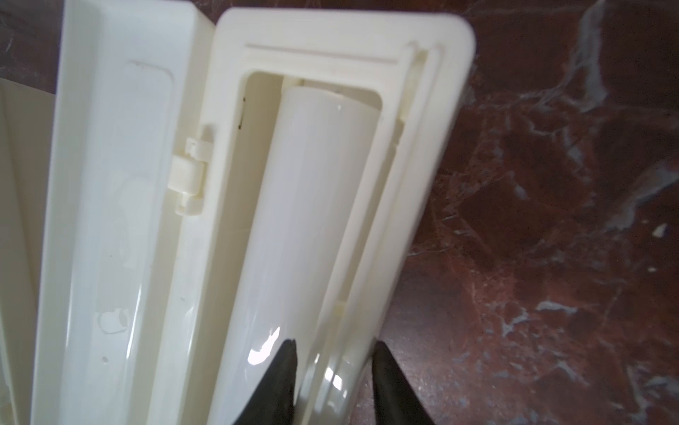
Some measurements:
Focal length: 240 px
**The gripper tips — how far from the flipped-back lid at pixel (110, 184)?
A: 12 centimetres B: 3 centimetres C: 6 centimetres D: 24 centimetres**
A

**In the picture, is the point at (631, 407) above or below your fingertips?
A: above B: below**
B

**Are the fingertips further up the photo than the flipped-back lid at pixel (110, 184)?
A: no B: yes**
A

